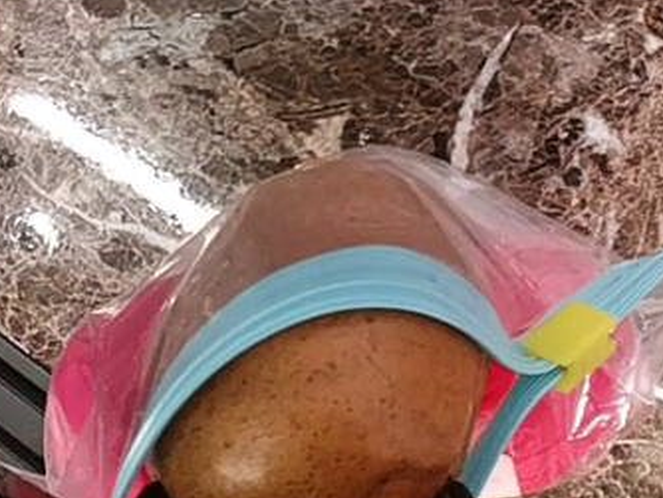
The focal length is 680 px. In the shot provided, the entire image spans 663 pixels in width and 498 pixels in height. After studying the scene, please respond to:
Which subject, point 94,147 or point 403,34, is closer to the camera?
point 403,34

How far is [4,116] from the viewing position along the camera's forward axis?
0.695ft

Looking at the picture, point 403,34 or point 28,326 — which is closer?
point 403,34

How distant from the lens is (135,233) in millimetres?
214

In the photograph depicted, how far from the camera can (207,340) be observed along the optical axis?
8.4 centimetres

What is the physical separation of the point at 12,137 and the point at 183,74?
0.222 feet

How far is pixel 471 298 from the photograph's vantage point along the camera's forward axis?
9.7 centimetres

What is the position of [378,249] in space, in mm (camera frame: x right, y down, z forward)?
(6, 0, 92)

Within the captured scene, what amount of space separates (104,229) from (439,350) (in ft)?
0.513

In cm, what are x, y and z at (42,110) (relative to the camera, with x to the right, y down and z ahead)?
(-9.6, -4.5, 20.9)

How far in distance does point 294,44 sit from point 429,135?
47mm

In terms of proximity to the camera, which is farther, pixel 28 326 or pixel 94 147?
pixel 28 326

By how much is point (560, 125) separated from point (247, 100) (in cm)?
9.2

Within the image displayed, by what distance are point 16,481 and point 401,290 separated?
60 millimetres

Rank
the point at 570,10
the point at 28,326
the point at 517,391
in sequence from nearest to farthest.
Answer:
the point at 517,391, the point at 570,10, the point at 28,326

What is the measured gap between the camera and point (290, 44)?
19.2 centimetres

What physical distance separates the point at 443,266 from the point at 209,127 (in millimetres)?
124

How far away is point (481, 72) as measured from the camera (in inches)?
7.29

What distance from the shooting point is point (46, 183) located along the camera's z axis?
215 millimetres

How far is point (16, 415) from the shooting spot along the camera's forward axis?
0.241 m

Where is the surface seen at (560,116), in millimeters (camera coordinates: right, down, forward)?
(66, -37, 184)

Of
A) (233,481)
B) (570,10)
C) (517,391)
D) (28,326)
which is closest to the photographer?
(233,481)

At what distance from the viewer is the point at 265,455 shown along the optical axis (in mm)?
79
